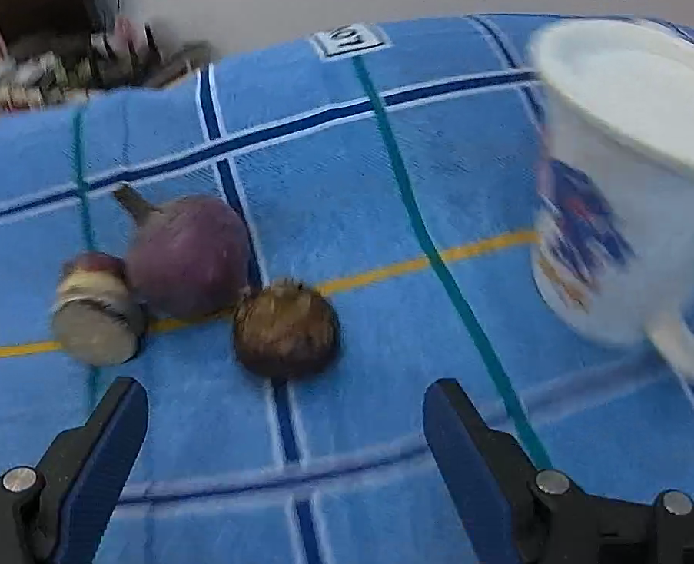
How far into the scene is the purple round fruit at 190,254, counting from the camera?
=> 0.17m, roughly.
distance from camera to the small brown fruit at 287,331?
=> 0.16m.
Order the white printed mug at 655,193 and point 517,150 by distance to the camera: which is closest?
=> That's the white printed mug at 655,193.
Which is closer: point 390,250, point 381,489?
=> Point 381,489 is closer to the camera.
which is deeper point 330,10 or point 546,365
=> I'd go with point 330,10.
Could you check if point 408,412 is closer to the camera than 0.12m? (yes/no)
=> no
